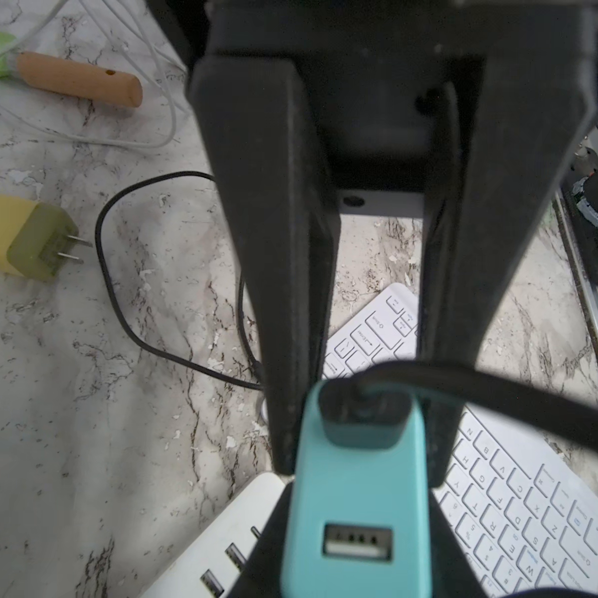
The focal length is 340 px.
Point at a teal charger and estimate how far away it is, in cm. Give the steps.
Position in the image: (359, 528)
Edge pixels: (292, 489), (427, 489)
Size in pixels = 427 - 292 = 135 px
Physical size ≈ 2.4 cm
Depth = focal length × physical size / size in pixels = 340 × 2.4 / 135 = 6.0 cm
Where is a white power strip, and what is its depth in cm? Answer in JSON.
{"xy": [202, 574], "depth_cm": 18.3}
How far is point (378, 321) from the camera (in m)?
0.268
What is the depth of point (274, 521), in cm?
6.2
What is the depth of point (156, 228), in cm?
25.2
